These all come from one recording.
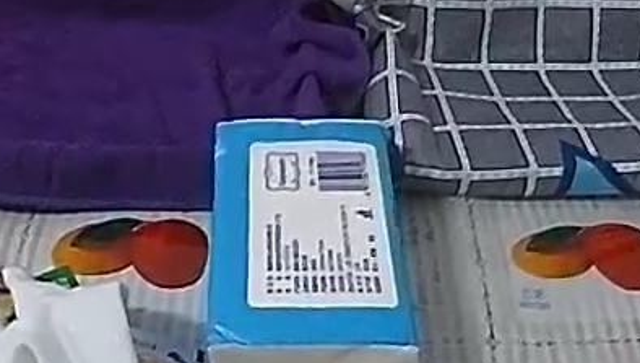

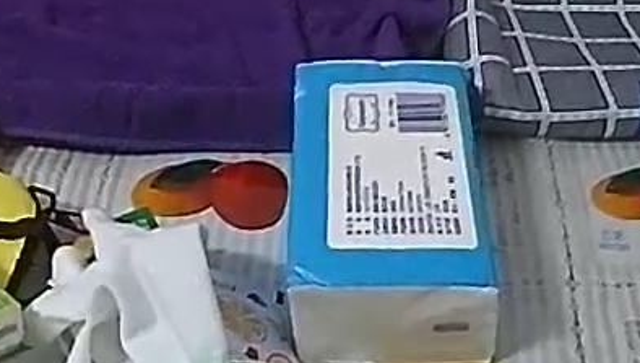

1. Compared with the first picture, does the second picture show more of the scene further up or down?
down
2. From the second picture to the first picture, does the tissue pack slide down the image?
yes
